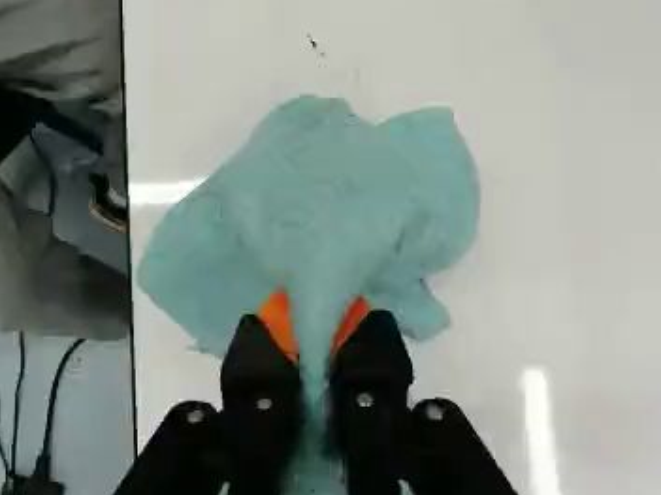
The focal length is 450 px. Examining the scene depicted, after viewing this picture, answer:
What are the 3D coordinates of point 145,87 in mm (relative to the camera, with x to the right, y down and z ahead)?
(-123, -106, 288)

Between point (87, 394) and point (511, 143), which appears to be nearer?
point (511, 143)

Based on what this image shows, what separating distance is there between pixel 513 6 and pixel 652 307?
0.222 metres

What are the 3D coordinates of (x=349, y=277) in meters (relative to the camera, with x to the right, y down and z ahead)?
(0.006, 0.009, 0.145)

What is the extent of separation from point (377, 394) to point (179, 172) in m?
0.218

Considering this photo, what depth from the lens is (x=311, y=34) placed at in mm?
297

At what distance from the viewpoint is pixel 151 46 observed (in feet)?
0.950

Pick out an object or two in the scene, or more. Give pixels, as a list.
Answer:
- towel (328, 204)

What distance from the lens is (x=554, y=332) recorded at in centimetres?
29.5

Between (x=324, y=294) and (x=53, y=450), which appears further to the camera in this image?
(x=53, y=450)

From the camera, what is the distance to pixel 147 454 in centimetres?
11.4

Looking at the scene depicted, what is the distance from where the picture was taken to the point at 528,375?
0.292 metres

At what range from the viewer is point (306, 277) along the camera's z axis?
0.470 feet

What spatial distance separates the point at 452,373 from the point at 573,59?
0.228 m

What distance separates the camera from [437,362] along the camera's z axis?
28.9 centimetres

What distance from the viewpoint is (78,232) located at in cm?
102.6

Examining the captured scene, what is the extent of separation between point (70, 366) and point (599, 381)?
41.65 inches

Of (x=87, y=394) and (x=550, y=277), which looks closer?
(x=550, y=277)
